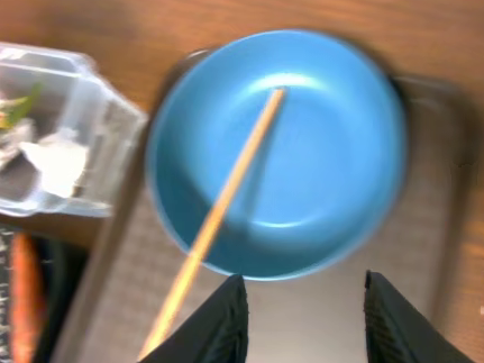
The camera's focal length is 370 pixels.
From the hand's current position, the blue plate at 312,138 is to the right.
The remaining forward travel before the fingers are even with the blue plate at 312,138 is 23.5 cm.
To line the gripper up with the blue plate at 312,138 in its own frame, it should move 1.2 cm right and 3.8 cm down.
